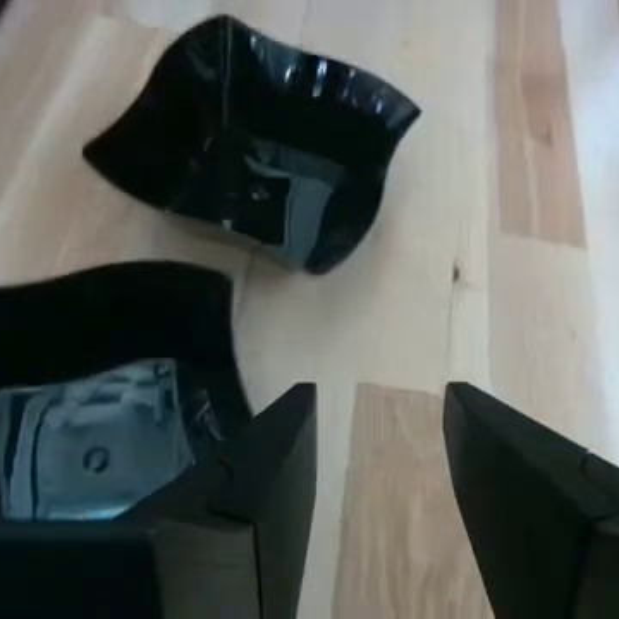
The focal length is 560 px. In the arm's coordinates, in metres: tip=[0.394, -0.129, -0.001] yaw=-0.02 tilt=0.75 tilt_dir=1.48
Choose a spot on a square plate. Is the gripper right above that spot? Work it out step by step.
Square plate: at (55, 394)
Where the gripper would land: (353, 460)
Error right in the picture ≈ -0.087 m
Error up in the picture ≈ 0.016 m
Picture right, in the arm's axes = (cos(yaw), sin(yaw)) = (cos(-0.02), sin(-0.02)) = (1.000, -0.020)
Picture up, in the arm's axes = (-sin(yaw), cos(yaw)) = (0.020, 1.000)
Move = error right × picture right + error up × picture up = -0.087 × (1.000, -0.020) + 0.016 × (0.020, 1.000) = (-0.087, 0.018) m
New position = tip + move = (0.394, -0.129) + (-0.087, 0.018) = (0.307, -0.111) m
Length of the move = √((-0.087)² + 0.018²) = 0.089 m
Lined up (within 0.02 m)? 0.089 ≥ 0.02, so no
